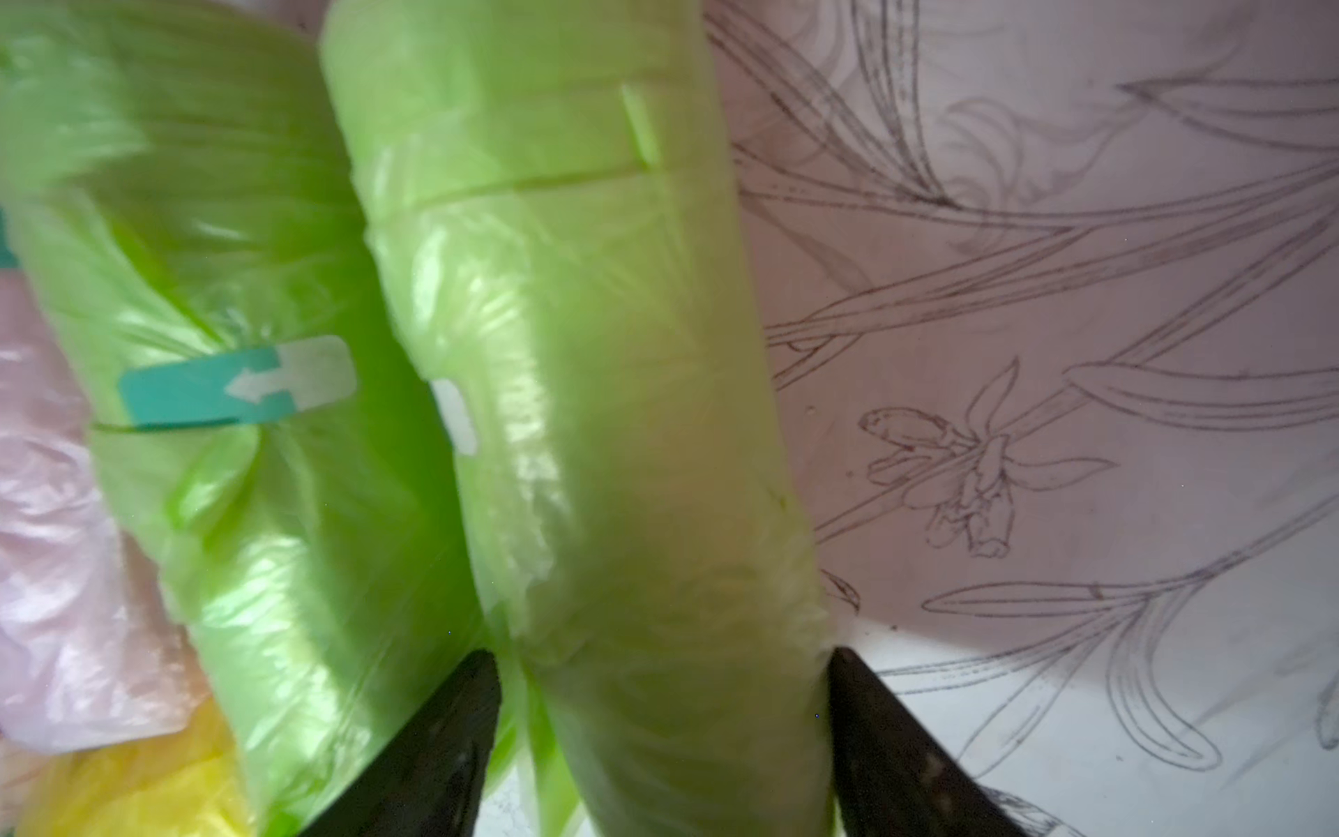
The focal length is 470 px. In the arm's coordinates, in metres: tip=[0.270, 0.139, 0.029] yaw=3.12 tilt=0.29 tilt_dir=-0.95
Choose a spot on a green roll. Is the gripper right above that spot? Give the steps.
Green roll: at (532, 123)
Going straight down, the gripper lands at: (660, 678)
Gap right in the image ≈ -0.012 m
Gap up in the image ≈ 0.090 m
Image right, in the arm's axes = (cos(yaw), sin(yaw)) = (cos(3.12), sin(3.12)) = (-1.000, 0.022)
Image up, in the arm's axes = (-sin(yaw), cos(yaw)) = (-0.022, -1.000)
Move = gap right × image right + gap up × image up = -0.012 × (-1.000, 0.022) + 0.090 × (-0.022, -1.000) = (0.010, -0.090) m
New position = tip + move = (0.270, 0.139) + (0.010, -0.090) = (0.280, 0.049) m
Length of the move = √(0.010² + (-0.090)²) = 0.091 m
Lined up (within 0.02 m)? 0.091 ≥ 0.02, so no
